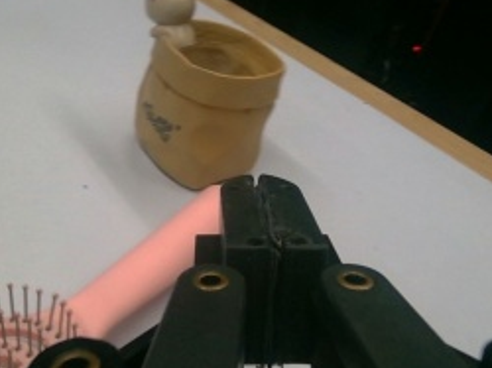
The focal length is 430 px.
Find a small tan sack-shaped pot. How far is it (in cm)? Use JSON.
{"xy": [209, 81], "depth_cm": 21.5}
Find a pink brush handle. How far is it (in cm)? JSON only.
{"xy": [146, 270], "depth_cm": 18.3}
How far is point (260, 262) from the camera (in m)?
0.08
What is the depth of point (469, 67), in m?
1.54
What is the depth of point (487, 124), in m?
1.50
